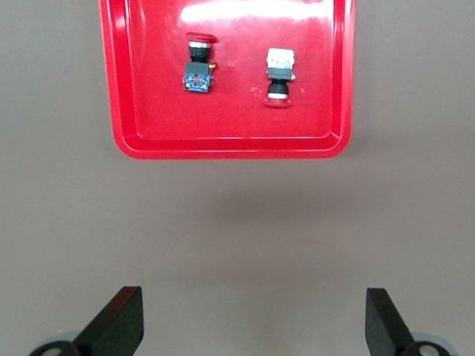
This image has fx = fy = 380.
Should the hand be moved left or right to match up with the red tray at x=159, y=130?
left
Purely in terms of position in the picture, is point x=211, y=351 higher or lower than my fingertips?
lower
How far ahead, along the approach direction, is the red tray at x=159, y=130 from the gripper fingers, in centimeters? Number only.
39.7
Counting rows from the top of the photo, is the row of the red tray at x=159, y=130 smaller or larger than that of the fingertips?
smaller
